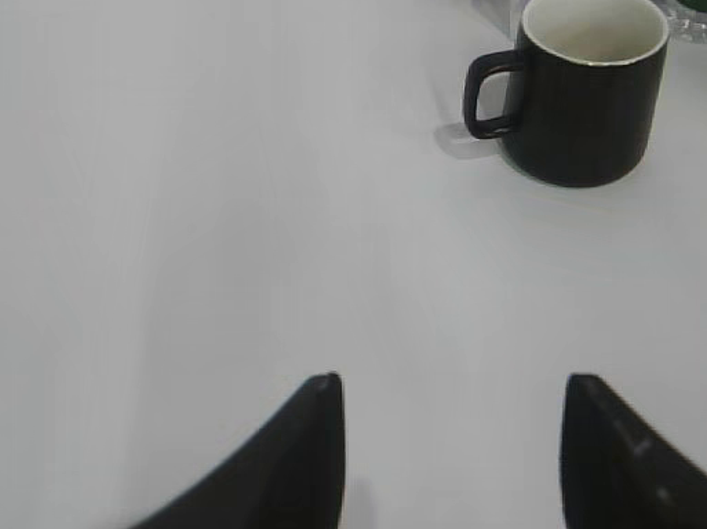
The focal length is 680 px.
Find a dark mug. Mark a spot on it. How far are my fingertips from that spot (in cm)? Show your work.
Where the fingertips would meet: at (451, 441), depth ≈ 12.0 cm
Dark mug: at (602, 98), depth ≈ 36.4 cm
Forward = object depth - fingertip depth = 36.4 - 12.0 = 24.4 cm
Right of the fingertips ≈ 8.7 cm
Down from the fingertips ≈ -11.2 cm
Distance = √(forward² + right² + down²) = √(24.4² + 8.7² + (-11.2)²) = 28.2 cm
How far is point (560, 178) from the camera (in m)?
0.403
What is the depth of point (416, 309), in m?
0.347
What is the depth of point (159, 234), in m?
0.382
